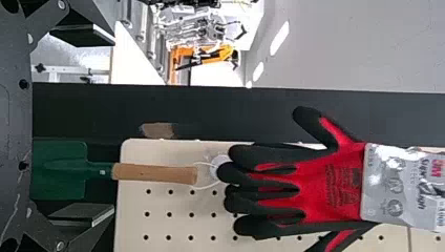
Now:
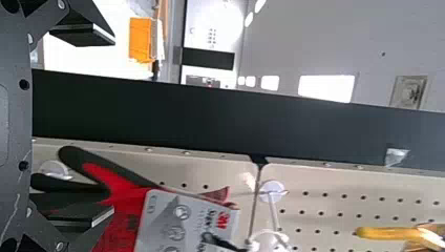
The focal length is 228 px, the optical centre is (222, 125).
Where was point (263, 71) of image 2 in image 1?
hidden
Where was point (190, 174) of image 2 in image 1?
hidden
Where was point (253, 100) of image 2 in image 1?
[374, 98]
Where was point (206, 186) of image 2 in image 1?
hidden
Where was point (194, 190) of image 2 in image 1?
hidden
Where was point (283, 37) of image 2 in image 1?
hidden
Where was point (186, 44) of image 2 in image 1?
hidden
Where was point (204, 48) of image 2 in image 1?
hidden
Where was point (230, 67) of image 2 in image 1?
hidden
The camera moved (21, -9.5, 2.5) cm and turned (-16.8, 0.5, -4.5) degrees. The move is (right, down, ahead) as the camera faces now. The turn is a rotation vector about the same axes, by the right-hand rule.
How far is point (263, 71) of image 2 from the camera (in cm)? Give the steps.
Match in image 1: hidden, so can't triangulate
Depth ≈ 221.7 cm
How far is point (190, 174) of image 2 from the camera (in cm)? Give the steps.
Match in image 1: hidden, so can't triangulate
Depth ≈ 30.2 cm
